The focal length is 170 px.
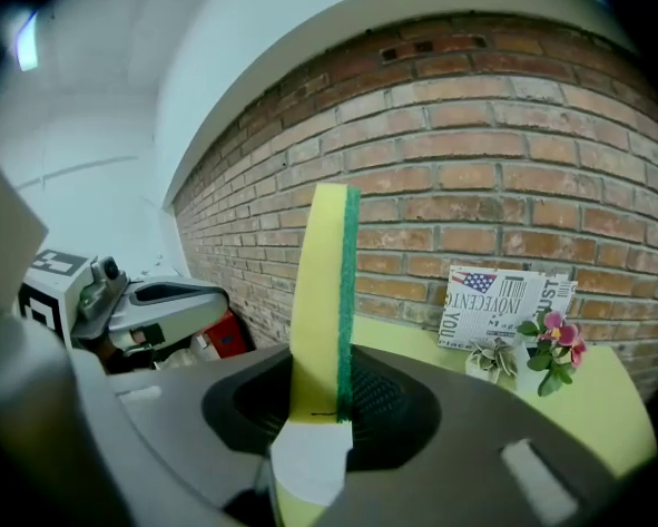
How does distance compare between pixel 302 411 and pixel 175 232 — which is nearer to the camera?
pixel 302 411

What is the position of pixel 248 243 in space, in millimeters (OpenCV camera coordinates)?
(-337, -85, 667)

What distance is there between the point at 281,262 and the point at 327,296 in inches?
20.12

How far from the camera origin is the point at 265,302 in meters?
0.733

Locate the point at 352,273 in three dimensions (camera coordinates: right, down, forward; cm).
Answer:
(1.4, 0.6, 10.3)

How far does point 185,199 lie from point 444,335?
1788 millimetres

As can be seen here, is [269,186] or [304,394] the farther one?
[269,186]

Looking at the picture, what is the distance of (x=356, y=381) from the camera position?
8.0 centimetres

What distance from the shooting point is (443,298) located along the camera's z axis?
314 mm

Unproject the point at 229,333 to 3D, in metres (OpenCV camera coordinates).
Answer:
(-0.603, 0.428, 0.898)

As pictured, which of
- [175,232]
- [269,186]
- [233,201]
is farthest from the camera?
[175,232]

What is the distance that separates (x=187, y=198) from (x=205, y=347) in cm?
137.3

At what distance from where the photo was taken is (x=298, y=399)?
0.077 m

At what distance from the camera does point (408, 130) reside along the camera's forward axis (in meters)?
0.257

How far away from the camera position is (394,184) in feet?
1.008

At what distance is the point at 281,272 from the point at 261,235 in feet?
0.521

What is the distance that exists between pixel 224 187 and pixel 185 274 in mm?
1722

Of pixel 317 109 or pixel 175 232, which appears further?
pixel 175 232

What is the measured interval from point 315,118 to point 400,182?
0.881 ft

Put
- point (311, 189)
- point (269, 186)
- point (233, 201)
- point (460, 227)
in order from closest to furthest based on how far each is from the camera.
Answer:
point (460, 227)
point (311, 189)
point (269, 186)
point (233, 201)

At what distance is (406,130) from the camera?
0.258 meters

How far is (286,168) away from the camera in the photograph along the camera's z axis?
0.441 metres

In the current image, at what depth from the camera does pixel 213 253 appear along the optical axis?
0.978 m
